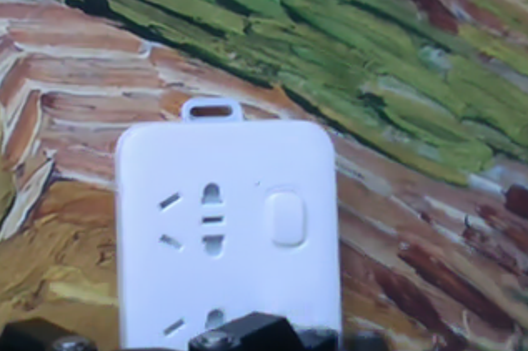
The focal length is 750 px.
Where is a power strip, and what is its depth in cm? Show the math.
Position in the image: (227, 178)
Opposite edges: (116, 226), (334, 219)
Size in the image = sqrt((334 - 116)**2 + (226 - 219)**2) = 218 px
Actual size ~ 7.2 cm
Depth = focal length * actual size / size in the image = 750 * 7.2 / 218 = 24.8 cm
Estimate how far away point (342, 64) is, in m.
0.278
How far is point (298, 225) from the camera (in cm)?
24.7
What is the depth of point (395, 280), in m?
0.282
